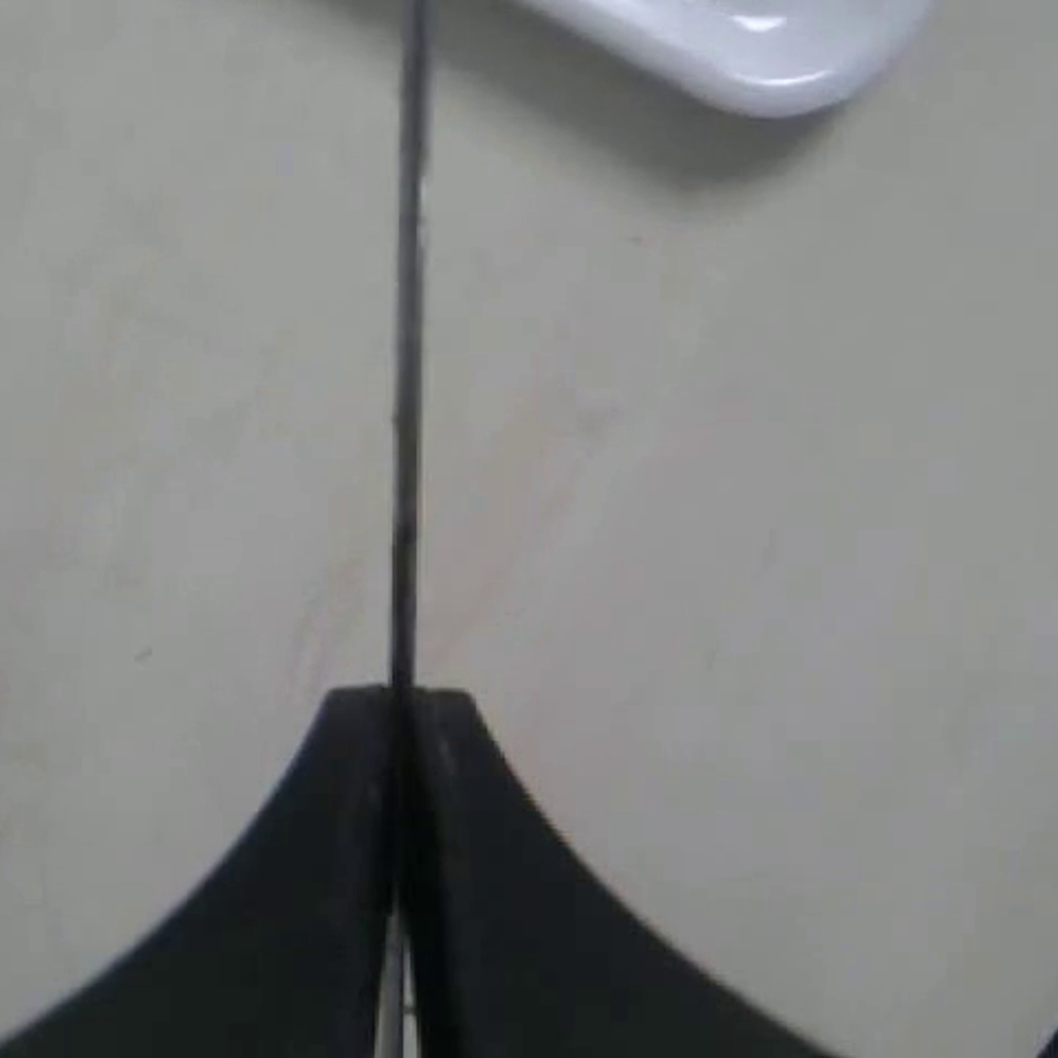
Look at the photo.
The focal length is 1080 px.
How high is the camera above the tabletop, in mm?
202

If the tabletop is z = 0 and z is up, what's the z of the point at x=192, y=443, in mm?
0

